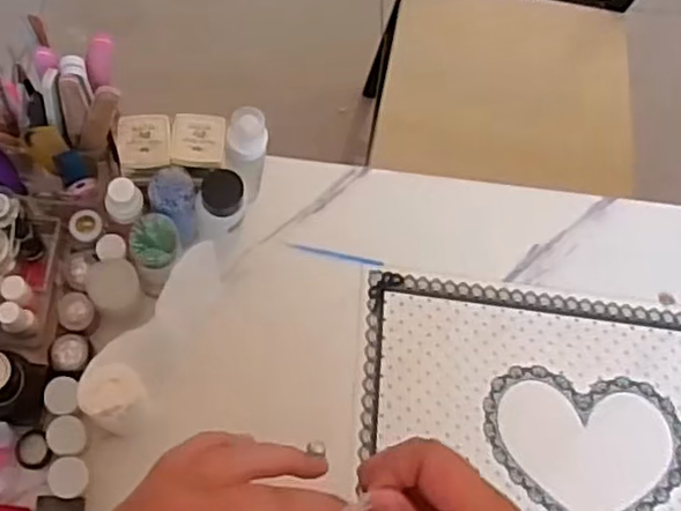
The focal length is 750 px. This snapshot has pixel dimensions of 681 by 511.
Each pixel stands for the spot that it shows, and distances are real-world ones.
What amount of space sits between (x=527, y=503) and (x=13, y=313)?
0.457 metres

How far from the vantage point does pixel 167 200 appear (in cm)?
61.4

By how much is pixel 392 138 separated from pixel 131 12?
3.668 ft

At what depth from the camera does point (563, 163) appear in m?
1.167

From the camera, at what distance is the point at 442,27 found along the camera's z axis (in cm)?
113.8

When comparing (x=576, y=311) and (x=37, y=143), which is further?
(x=576, y=311)

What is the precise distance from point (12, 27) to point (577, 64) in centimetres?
158.9

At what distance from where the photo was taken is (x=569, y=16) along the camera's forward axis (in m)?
1.187

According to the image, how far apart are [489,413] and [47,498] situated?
38.2 centimetres

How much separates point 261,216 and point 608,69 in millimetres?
717

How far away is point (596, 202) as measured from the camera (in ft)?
2.548

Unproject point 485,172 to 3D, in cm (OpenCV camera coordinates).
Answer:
(20.8, -12.9, 116.4)

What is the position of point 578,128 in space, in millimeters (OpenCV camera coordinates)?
(346, -195, 1174)

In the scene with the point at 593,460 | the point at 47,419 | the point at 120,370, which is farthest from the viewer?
the point at 593,460

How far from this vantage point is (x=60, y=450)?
58.7 cm

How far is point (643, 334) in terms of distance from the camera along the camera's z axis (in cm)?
74.8

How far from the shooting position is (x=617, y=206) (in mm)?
783

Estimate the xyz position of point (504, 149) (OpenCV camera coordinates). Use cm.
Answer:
(23.6, -16.2, 115.5)

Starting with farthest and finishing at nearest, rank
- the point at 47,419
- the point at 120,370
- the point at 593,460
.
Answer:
the point at 593,460 → the point at 47,419 → the point at 120,370

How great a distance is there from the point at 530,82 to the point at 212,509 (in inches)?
37.85

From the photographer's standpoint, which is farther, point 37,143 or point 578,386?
point 578,386

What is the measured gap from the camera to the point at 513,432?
0.703 metres
